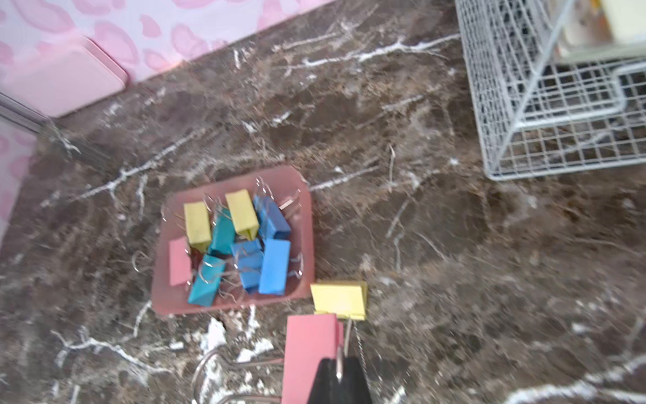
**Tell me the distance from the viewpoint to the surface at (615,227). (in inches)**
8.7

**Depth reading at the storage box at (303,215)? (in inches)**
12.5

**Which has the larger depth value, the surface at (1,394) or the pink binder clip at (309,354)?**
surface at (1,394)

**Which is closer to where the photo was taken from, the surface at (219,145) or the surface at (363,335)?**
surface at (363,335)

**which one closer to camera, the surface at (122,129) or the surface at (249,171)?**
surface at (249,171)

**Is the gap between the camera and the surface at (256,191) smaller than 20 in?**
Yes.

